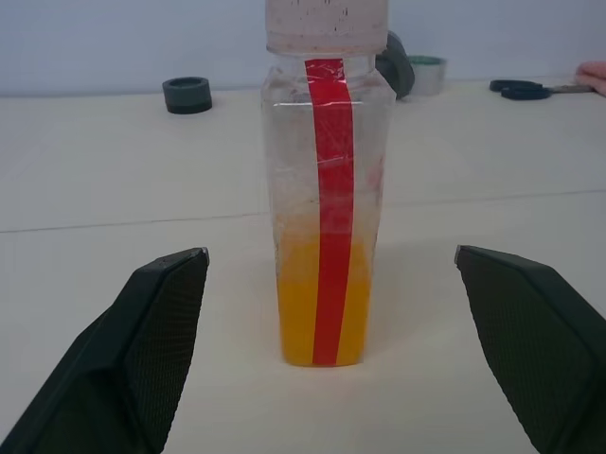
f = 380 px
Prompt: between the spot at (498, 332) and the spot at (1, 427) which is further from camera
A) the spot at (1, 427)
B) the spot at (498, 332)
Response: A) the spot at (1, 427)

Prompt: What's the camera depth reading for the drink located at (301, 306)?
A) 16.2cm
B) 3.3cm
C) 5.6cm
D) 9.5cm
Response: A) 16.2cm

Prompt: At what distance from the camera does the spot at (425, 91) appear?
A) 55.0cm
B) 30.5cm
Response: A) 55.0cm

Prompt: Tell me the distance between the camera and the spot at (512, 82).
A) 80.4cm
B) 114.0cm
C) 56.7cm
D) 161.7cm
Response: C) 56.7cm

